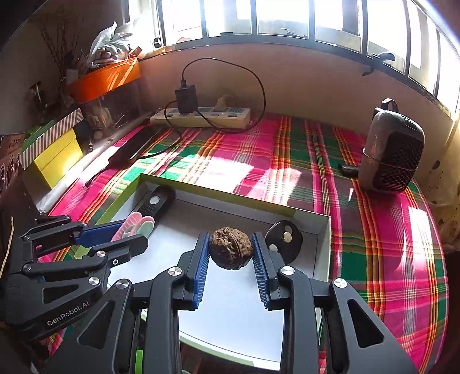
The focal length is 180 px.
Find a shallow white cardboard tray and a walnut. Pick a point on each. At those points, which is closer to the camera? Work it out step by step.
Shallow white cardboard tray: at (323, 242), depth ~ 14.9 cm
Walnut: at (230, 248), depth ~ 10.3 cm
Comparison: 10.3 < 14.9
Closer: walnut
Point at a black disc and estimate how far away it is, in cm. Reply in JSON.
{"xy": [283, 240], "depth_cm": 15.5}
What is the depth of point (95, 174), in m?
0.285
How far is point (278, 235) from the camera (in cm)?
16.0
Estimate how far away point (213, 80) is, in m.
0.418
